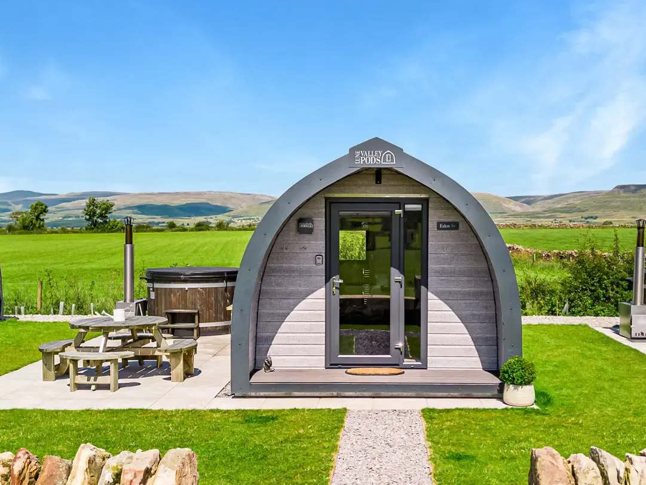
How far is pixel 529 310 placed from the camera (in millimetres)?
18338

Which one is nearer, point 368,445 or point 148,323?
point 368,445

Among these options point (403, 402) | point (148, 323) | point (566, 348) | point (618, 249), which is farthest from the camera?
point (618, 249)

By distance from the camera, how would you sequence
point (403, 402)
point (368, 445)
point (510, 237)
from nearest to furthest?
1. point (368, 445)
2. point (403, 402)
3. point (510, 237)

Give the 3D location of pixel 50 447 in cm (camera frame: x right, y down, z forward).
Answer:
(-293, 221, 695)

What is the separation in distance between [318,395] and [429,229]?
9.60 ft

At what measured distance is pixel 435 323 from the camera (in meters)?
9.63

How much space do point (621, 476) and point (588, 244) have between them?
60.5ft

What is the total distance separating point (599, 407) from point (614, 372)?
96.9 inches

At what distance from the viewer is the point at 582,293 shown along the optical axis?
17.7 meters

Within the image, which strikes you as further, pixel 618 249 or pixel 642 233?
pixel 618 249

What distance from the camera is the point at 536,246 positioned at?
124ft

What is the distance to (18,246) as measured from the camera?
1721 inches

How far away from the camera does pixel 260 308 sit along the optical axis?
9.83 meters

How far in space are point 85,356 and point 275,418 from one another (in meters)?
3.26

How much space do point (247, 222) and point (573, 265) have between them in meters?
59.0

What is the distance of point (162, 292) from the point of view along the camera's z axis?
1351 cm

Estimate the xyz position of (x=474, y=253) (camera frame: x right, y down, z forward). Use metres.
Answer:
(2.28, 0.17, 9.54)

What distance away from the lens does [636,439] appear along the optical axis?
7.00 m

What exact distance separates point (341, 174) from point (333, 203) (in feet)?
3.61

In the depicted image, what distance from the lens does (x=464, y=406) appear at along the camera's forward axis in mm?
8538

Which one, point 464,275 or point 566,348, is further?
point 566,348

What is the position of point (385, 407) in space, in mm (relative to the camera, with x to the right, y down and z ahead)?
(847, 2217, 8550)
